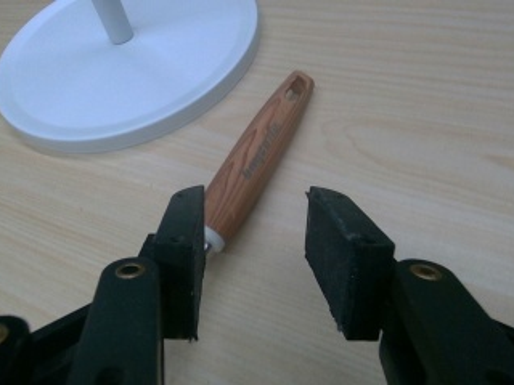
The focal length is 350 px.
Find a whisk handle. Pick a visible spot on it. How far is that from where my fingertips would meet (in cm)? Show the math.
Where the fingertips would meet: at (253, 212), depth ≈ 11.2 cm
Whisk handle: at (264, 148), depth ≈ 17.8 cm
Ahead = object depth − fingertip depth = 17.8 − 11.2 = 6.6 cm
Right of the fingertips ≈ 1.1 cm
Down from the fingertips ≈ -2.9 cm
Straight-line distance = √(ahead² + right² + down²) = √(6.6² + 1.1² + (-2.9)²) = 7.3 cm
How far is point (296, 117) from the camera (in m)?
0.196
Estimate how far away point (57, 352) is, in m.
0.065
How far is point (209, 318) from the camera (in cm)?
15.7
